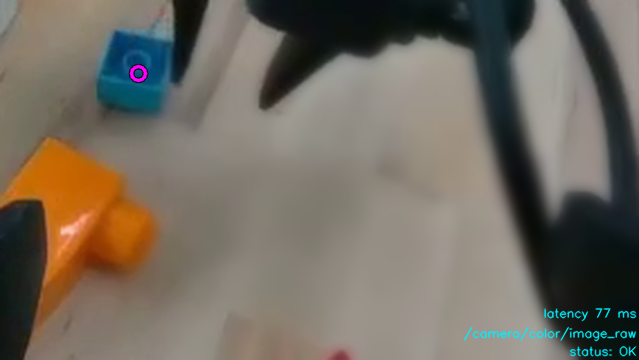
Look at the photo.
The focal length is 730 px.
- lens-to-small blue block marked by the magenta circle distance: 34.6 cm.
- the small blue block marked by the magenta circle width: 3.5 cm.
